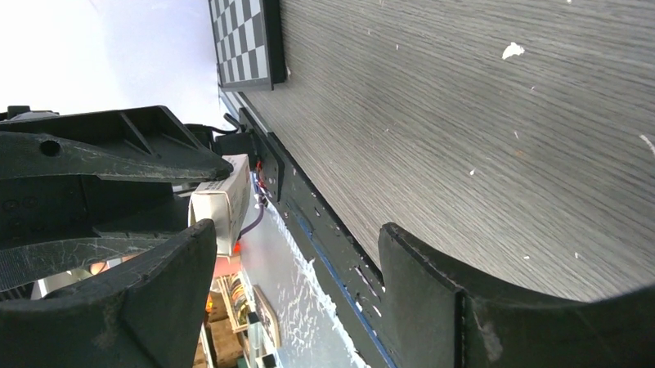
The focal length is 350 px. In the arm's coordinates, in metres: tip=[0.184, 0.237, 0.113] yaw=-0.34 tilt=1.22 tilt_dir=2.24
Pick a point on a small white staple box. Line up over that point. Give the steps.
Small white staple box: at (220, 199)
Spot straight below the gripper: (477, 191)
Offset right in the image: about -0.013 m
Offset up in the image: about 0.012 m (as if seen from straight overhead; perspective puts the point's pixel below the landing spot)
Image right, in the arm's axes = (cos(yaw), sin(yaw)) = (cos(-0.34), sin(-0.34)) = (0.943, -0.333)
Image up, in the arm's axes = (-sin(yaw), cos(yaw)) = (0.333, 0.943)
Move = offset right * image right + offset up * image up = -0.013 * (0.943, -0.333) + 0.012 * (0.333, 0.943) = (-0.008, 0.016) m
New position = tip + move = (0.184, 0.237) + (-0.008, 0.016) = (0.176, 0.253) m
Distance to move = sqrt((-0.008)^2 + 0.016^2) = 0.018 m
Lined up before moving (within 0.02 m)? 0.018 < 0.02, so yes
